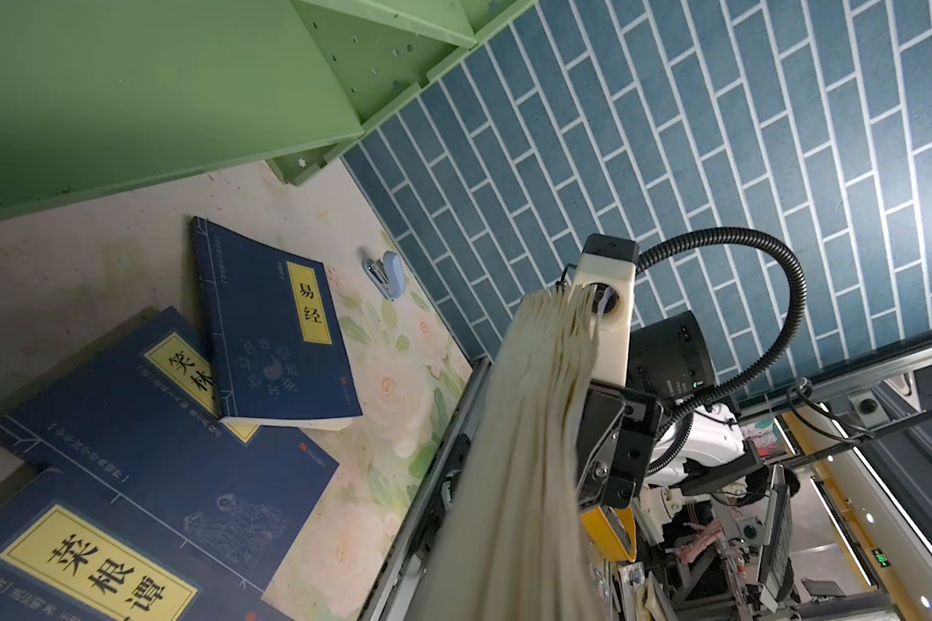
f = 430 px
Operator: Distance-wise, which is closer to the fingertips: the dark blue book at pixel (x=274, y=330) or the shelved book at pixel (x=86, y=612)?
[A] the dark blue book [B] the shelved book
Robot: B
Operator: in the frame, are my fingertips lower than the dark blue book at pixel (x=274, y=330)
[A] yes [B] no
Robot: A
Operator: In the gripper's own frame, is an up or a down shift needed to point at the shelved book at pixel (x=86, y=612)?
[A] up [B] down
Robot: B
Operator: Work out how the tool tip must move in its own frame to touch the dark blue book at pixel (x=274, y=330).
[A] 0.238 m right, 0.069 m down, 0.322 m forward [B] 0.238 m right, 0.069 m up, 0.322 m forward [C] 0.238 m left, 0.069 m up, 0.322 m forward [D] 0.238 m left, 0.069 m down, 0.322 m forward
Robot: D
